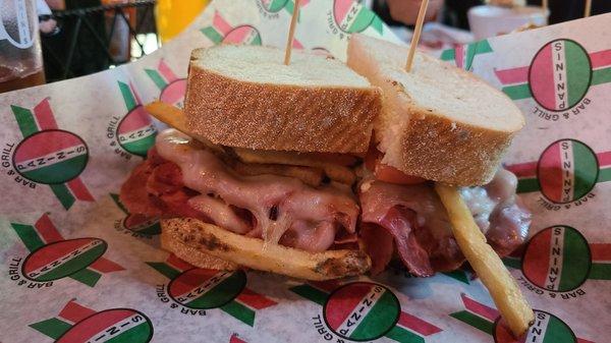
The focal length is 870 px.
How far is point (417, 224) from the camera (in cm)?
34.2
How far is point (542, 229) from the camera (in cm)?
37.4
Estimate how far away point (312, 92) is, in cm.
32.8
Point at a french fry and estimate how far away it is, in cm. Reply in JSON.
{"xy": [259, 252], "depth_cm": 32.9}
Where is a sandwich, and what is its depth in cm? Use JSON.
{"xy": [337, 168], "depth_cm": 34.9}
